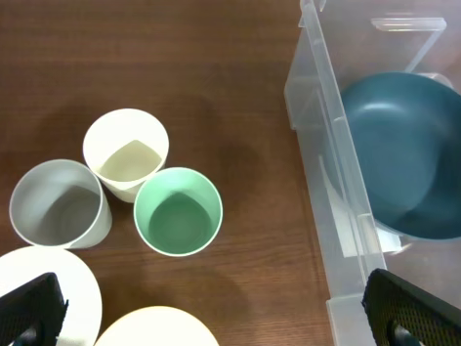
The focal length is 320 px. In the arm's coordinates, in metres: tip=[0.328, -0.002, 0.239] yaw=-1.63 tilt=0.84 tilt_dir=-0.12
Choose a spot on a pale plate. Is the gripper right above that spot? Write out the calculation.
Pale plate: at (28, 262)
Going straight down, the gripper lands at: (198, 299)
Error right in the picture ≈ -0.158 m
Error up in the picture ≈ 0.030 m
Picture right, in the arm's axes = (cos(yaw), sin(yaw)) = (cos(-1.63), sin(-1.63)) = (-0.059, -0.998)
Picture up, in the arm's axes = (-sin(yaw), cos(yaw)) = (0.998, -0.059)
Move = error right · picture right + error up · picture up = -0.158 · (-0.059, -0.998) + 0.030 · (0.998, -0.059) = (0.039, 0.156) m
Target = tip + move = (0.328, -0.002) + (0.039, 0.156) = (0.367, 0.154) m
Length of the move = √(0.039² + 0.156²) = 0.161 m
Lined up (within 0.02 m)? 0.161 ≥ 0.02, so no
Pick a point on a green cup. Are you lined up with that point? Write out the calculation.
Green cup: at (179, 208)
Going straight down, the gripper lands at: (198, 299)
Error right in the picture ≈ -0.025 m
Error up in the picture ≈ 0.094 m
Picture right, in the arm's axes = (cos(yaw), sin(yaw)) = (cos(-1.63), sin(-1.63)) = (-0.059, -0.998)
Picture up, in the arm's axes = (-sin(yaw), cos(yaw)) = (0.998, -0.059)
Move = error right · picture right + error up · picture up = -0.025 · (-0.059, -0.998) + 0.094 · (0.998, -0.059) = (0.095, 0.019) m
Target = tip + move = (0.328, -0.002) + (0.095, 0.019) = (0.423, 0.017) m
Length of the move = √(0.095² + 0.019²) = 0.097 m
Lined up (within 0.02 m)? 0.097 ≥ 0.02, so no
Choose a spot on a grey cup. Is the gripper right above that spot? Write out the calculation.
Grey cup: at (62, 218)
Going straight down, the gripper lands at: (198, 299)
Error right in the picture ≈ -0.148 m
Error up in the picture ≈ 0.078 m
Picture right, in the arm's axes = (cos(yaw), sin(yaw)) = (cos(-1.63), sin(-1.63)) = (-0.059, -0.998)
Picture up, in the arm's axes = (-sin(yaw), cos(yaw)) = (0.998, -0.059)
Move = error right · picture right + error up · picture up = -0.148 · (-0.059, -0.998) + 0.078 · (0.998, -0.059) = (0.087, 0.143) m
Target = tip + move = (0.328, -0.002) + (0.087, 0.143) = (0.415, 0.141) m
Length of the move = √(0.087² + 0.143²) = 0.167 m
Lined up (within 0.02 m)? 0.167 ≥ 0.02, so no
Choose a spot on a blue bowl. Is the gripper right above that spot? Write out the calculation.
Blue bowl: at (433, 164)
Going straight down, the gripper lands at: (198, 299)
Error right in the picture ≈ 0.282 m
Error up in the picture ≈ 0.156 m
Picture right, in the arm's axes = (cos(yaw), sin(yaw)) = (cos(-1.63), sin(-1.63)) = (-0.059, -0.998)
Picture up, in the arm's axes = (-sin(yaw), cos(yaw)) = (0.998, -0.059)
Move = error right · picture right + error up · picture up = 0.282 · (-0.059, -0.998) + 0.156 · (0.998, -0.059) = (0.139, -0.291) m
Target = tip + move = (0.328, -0.002) + (0.139, -0.291) = (0.467, -0.293) m
Length of the move = √(0.139² + (-0.291)²) = 0.322 m
Lined up (within 0.02 m)? 0.322 ≥ 0.02, so no
